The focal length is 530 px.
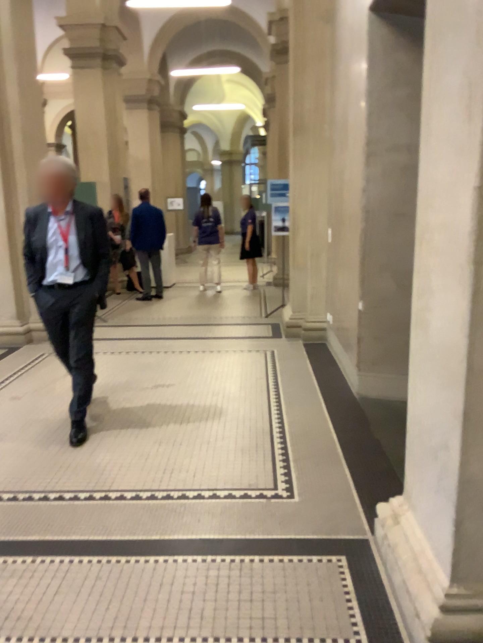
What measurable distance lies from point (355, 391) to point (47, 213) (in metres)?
2.53

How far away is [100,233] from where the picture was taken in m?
3.43

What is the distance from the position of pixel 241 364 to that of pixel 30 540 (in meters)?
2.76

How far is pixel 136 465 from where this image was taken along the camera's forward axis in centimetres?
306

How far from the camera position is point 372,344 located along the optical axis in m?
3.96

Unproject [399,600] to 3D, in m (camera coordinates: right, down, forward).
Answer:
(0.54, 0.97, 1.80)

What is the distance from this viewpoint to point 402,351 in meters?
3.98

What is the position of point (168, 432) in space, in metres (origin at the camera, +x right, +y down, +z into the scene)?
(-0.47, 0.78, 3.50)

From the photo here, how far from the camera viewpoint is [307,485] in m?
2.79

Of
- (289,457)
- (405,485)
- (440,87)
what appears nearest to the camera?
(440,87)

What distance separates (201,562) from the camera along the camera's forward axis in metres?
2.19

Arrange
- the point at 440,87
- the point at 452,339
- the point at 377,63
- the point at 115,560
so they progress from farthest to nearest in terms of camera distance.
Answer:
1. the point at 377,63
2. the point at 115,560
3. the point at 452,339
4. the point at 440,87

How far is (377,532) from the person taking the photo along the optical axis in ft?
7.15

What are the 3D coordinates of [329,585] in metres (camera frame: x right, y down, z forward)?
(0.34, 1.04, 2.04)

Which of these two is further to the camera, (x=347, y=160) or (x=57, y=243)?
(x=347, y=160)

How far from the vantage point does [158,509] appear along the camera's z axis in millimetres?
2580

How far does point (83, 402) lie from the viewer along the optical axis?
134 inches

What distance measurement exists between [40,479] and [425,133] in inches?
100

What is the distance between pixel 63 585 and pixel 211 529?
66 centimetres

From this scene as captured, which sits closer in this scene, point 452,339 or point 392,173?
point 452,339

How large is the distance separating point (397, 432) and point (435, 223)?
2058 mm

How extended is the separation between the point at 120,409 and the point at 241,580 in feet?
6.76

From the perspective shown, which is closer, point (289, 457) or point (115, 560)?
point (115, 560)
